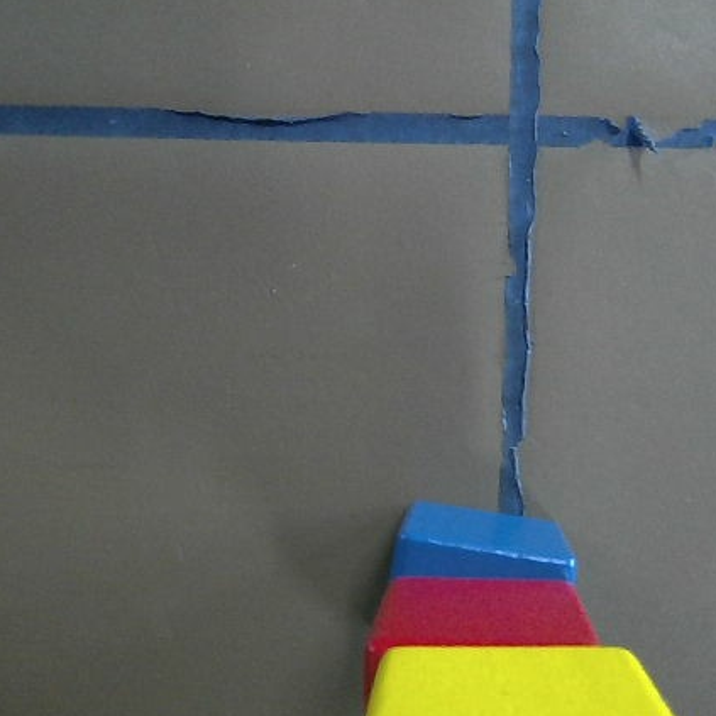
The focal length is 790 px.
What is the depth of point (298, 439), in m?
0.262
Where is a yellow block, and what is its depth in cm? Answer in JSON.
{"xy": [452, 710], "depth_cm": 13.3}
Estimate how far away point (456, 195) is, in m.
0.259
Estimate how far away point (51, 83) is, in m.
0.258
